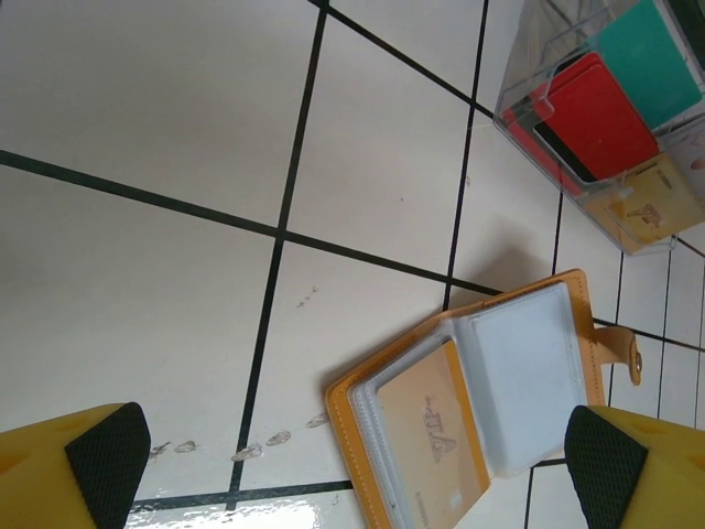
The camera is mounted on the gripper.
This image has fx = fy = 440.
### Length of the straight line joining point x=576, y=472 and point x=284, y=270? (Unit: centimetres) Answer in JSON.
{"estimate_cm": 11.8}

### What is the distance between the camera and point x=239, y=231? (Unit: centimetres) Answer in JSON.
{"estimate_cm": 16.2}

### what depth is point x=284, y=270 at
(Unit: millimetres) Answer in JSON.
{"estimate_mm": 173}

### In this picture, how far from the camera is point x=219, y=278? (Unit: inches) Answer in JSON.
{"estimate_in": 6.2}

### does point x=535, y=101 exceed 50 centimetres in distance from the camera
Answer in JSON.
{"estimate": false}

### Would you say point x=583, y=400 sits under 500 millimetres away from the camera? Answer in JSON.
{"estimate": true}

